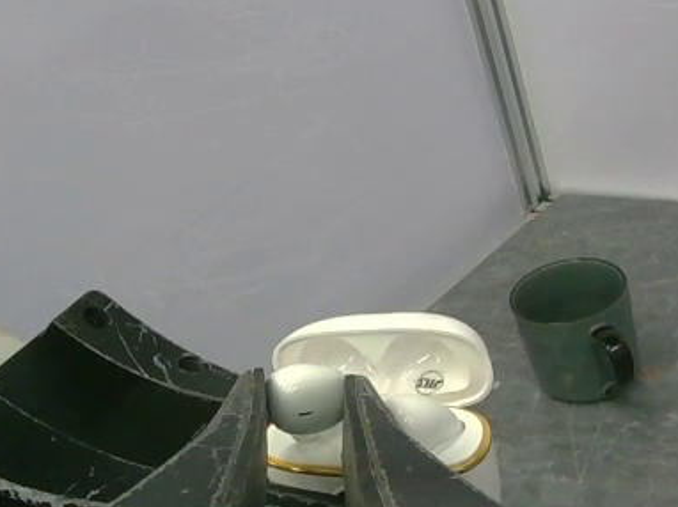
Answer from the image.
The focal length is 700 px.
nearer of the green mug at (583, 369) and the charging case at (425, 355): The charging case.
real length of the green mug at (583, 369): 4.6 inches.
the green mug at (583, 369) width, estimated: 3.2 inches.
